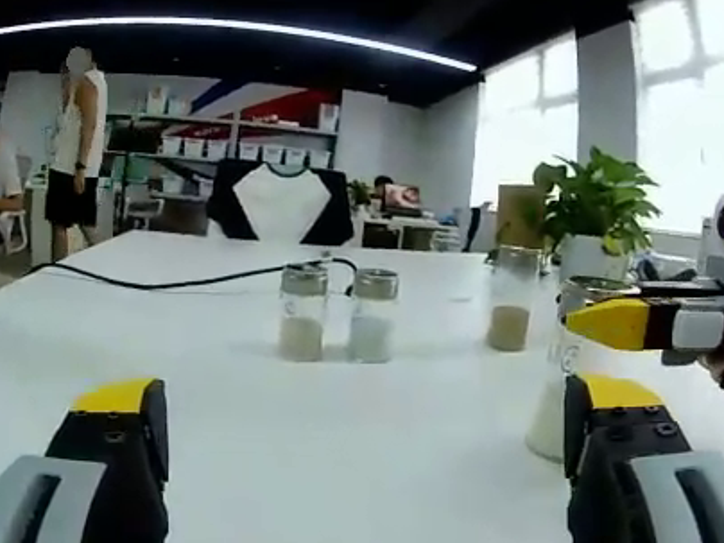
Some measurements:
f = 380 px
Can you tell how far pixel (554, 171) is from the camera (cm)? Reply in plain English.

The distance between the lens and pixel (554, 171) is 89.0 centimetres.

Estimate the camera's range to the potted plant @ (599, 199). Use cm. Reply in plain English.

Seen from the camera, the potted plant @ (599, 199) lies at a depth of 78.4 centimetres.

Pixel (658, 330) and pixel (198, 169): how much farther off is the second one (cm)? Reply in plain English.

Pixel (198, 169) is farther from the camera than pixel (658, 330) by 444.5 centimetres.

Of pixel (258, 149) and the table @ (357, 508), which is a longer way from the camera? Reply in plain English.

Given pixel (258, 149) and the table @ (357, 508), the farther one from the lens is pixel (258, 149).

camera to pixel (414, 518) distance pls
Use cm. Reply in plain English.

The camera sees pixel (414, 518) at a depth of 16.7 centimetres.

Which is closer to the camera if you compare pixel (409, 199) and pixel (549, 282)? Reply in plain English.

Weighing pixel (409, 199) against pixel (549, 282) for camera distance, the nearer is pixel (549, 282).

